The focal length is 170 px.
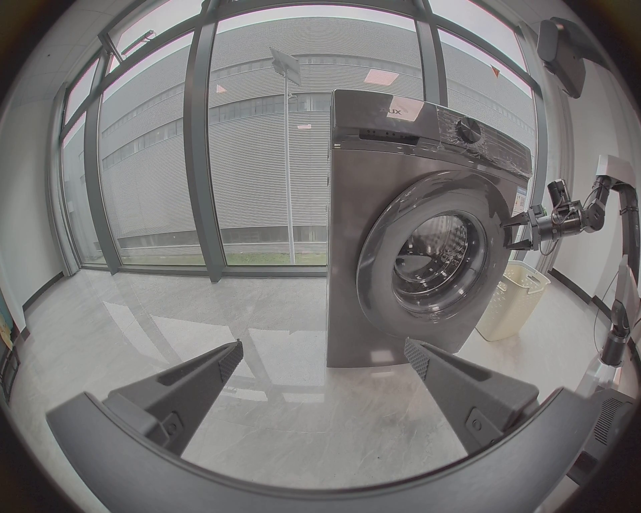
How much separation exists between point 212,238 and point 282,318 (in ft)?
2.40

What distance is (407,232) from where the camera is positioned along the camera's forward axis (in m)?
0.33

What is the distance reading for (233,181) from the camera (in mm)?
1003

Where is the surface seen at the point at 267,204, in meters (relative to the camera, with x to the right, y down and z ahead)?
(-0.341, -0.334, 1.078)

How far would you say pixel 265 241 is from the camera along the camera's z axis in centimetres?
119.1

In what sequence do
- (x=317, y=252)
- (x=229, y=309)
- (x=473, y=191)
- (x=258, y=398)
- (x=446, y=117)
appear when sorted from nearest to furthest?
(x=446, y=117) < (x=473, y=191) < (x=258, y=398) < (x=229, y=309) < (x=317, y=252)

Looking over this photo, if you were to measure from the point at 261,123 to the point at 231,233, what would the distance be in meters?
0.76

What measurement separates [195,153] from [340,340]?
1214mm

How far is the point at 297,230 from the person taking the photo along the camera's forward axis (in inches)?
45.60

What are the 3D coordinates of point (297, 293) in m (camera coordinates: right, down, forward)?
(-0.137, 0.230, 1.052)

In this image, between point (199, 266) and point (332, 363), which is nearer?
point (332, 363)

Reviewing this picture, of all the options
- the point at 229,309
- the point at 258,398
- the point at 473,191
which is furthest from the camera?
the point at 229,309

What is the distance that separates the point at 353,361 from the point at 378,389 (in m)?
0.14

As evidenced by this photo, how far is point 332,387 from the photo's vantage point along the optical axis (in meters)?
0.53

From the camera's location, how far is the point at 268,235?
1173 mm

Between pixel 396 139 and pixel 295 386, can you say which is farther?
pixel 295 386

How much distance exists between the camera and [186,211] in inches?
41.64

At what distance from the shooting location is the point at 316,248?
121.8cm

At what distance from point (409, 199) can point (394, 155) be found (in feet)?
0.29

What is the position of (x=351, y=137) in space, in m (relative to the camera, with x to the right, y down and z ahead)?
(0.058, -0.220, 0.280)

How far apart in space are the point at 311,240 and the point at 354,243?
0.83 m

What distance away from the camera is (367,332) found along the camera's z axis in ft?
1.63

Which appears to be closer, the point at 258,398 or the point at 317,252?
the point at 258,398
